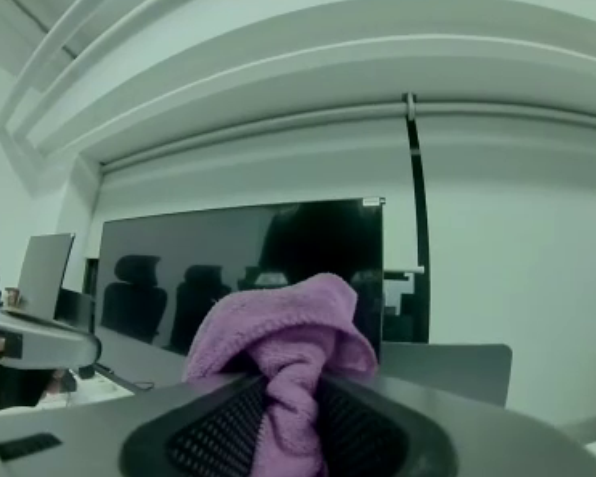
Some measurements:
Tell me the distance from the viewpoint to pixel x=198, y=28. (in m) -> Approximately 0.790 m.
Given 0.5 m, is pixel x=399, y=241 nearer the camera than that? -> Nope.
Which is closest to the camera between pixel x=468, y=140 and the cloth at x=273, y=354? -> The cloth at x=273, y=354.
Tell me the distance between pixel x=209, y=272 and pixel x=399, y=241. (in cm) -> Approximately 55.4 cm.
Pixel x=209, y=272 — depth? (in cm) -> Approximately 36.4 cm.
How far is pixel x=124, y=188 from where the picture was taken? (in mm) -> Approximately 1135 mm.
